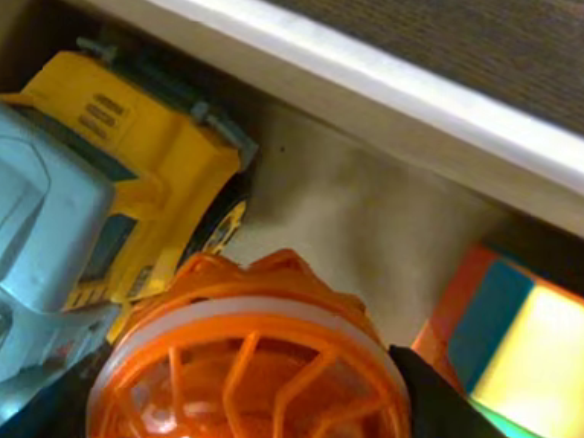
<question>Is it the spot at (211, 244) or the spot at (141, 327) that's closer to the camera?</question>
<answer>the spot at (141, 327)</answer>
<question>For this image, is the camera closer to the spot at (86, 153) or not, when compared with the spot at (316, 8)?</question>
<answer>yes</answer>
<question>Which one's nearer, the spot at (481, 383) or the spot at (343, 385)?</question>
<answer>the spot at (343, 385)</answer>
